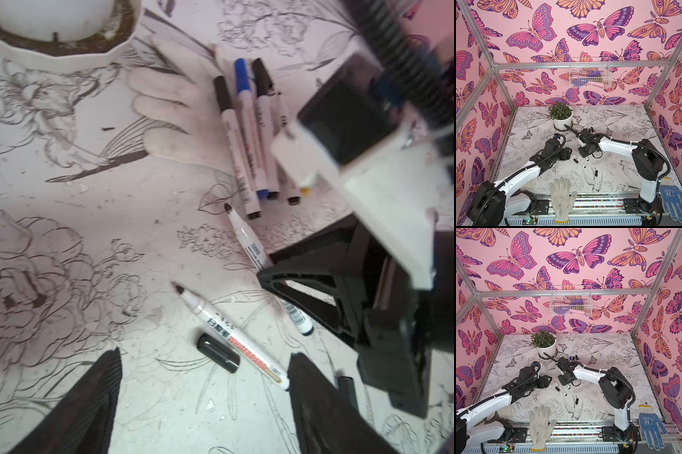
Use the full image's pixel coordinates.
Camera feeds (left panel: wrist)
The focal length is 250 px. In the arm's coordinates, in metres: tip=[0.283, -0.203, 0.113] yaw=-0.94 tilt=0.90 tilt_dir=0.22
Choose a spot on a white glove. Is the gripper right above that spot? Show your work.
White glove: pixel (182, 117)
Where the gripper would land: (141, 343)
Offset right in the picture ≈ 0.018 m
Offset up in the picture ≈ 0.177 m
Picture right, in the arm's axes = (cos(yaw), sin(yaw)) = (cos(-0.94), sin(-0.94)) = (0.590, -0.808)
Picture up, in the arm's axes = (-sin(yaw), cos(yaw)) = (0.808, 0.590)
Move = offset right × picture right + offset up × picture up = 0.018 × (0.590, -0.808) + 0.177 × (0.808, 0.590) = (0.154, 0.090) m
Target = tip + move = (0.283, -0.203) + (0.154, 0.090) = (0.437, -0.113) m
Length of the move = √(0.154² + 0.090²) = 0.178 m
Lined up (within 0.02 m)? 0.178 ≥ 0.02, so no
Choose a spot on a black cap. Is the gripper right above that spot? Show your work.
Black cap: pixel (218, 353)
Where the gripper would land: (141, 343)
Offset right in the picture ≈ 0.055 m
Offset up in the picture ≈ -0.008 m
Picture right, in the arm's axes = (cos(yaw), sin(yaw)) = (cos(-0.94), sin(-0.94)) = (0.590, -0.808)
Picture up, in the arm's axes = (-sin(yaw), cos(yaw)) = (0.808, 0.590)
Move = offset right × picture right + offset up × picture up = 0.055 × (0.590, -0.808) + (-0.008) × (0.808, 0.590) = (0.026, -0.049) m
Target = tip + move = (0.283, -0.203) + (0.026, -0.049) = (0.309, -0.252) m
Length of the move = √(0.026² + (-0.049)²) = 0.055 m
Lined up (within 0.02 m)? 0.055 ≥ 0.02, so no
